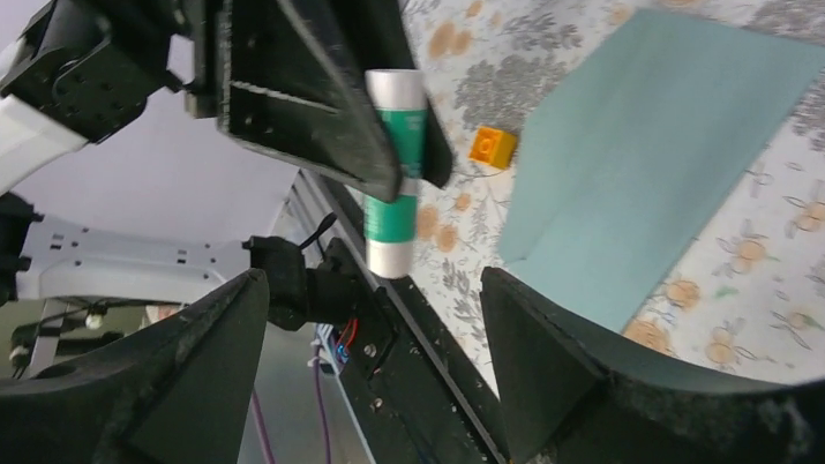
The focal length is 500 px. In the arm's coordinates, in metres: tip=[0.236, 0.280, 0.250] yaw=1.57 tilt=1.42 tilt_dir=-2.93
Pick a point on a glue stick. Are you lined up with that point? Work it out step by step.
Glue stick: at (397, 92)
Spot straight below the gripper: (736, 352)
Offset right in the picture ≈ 0.015 m (measured in the arm's xy plane; from this camera angle, the point appears left of the landing spot)
Offset up in the picture ≈ 0.058 m
Picture right, in the arm's axes = (cos(yaw), sin(yaw)) = (cos(1.57), sin(1.57)) = (0.001, 1.000)
Picture up, in the arm's axes = (-sin(yaw), cos(yaw)) = (-1.000, 0.001)
Move = offset right * picture right + offset up * picture up = 0.015 * (0.001, 1.000) + 0.058 * (-1.000, 0.001) = (-0.058, 0.015) m
Target = tip + move = (0.236, 0.280) + (-0.058, 0.015) = (0.178, 0.295) m
Length of the move = sqrt((-0.058)^2 + 0.015^2) = 0.060 m
Lined up (within 0.02 m)? 0.060 >= 0.02, so no
